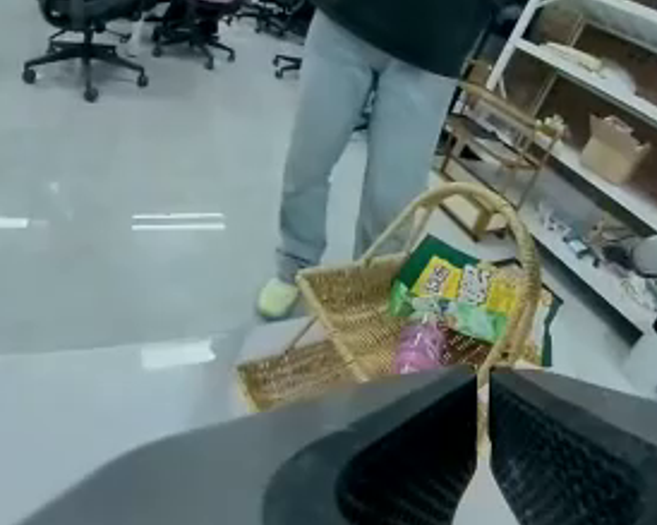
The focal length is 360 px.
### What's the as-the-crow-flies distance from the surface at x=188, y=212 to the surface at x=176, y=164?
Approx. 0.31 m.

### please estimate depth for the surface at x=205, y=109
Approx. 1.98 m.

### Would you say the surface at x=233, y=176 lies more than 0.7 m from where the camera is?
Yes.

